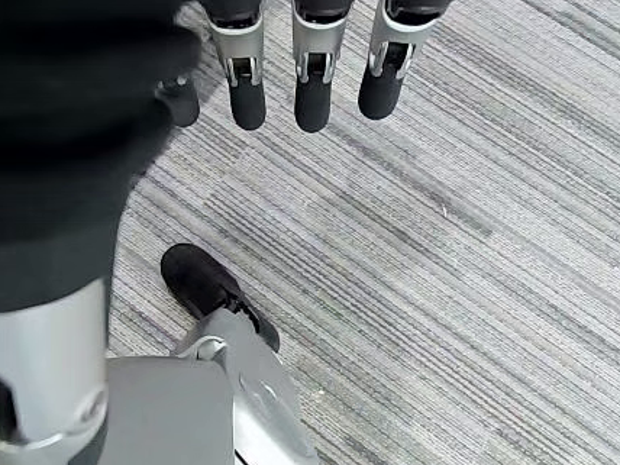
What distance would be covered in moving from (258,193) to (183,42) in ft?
1.78

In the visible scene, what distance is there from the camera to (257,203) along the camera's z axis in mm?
599

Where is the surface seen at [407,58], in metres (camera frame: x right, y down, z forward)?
(0.032, -0.058, 0.153)

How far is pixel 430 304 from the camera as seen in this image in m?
0.59

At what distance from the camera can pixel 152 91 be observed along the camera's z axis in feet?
0.21

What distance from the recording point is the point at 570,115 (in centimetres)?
65.0

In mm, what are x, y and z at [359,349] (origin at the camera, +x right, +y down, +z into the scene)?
(62, 147, 577)

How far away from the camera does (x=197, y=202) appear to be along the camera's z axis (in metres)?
0.59

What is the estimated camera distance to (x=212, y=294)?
54.6cm

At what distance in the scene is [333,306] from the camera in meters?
0.58

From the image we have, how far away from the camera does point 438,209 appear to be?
0.61 m

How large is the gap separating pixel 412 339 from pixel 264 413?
34.1 centimetres

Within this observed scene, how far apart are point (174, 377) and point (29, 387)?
0.422 feet

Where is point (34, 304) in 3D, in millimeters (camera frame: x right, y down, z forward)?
(-43, 11, 67)

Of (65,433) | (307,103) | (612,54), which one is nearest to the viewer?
(65,433)

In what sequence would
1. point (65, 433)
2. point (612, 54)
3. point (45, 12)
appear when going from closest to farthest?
point (45, 12)
point (65, 433)
point (612, 54)

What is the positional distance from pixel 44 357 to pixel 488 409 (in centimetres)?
59.8

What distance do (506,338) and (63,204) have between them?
61.5cm

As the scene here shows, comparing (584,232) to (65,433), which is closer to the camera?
(65,433)

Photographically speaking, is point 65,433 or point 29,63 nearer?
point 29,63

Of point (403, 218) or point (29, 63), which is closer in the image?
point (29, 63)

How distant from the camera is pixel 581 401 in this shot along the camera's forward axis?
1.917ft

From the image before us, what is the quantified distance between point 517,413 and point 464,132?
363mm
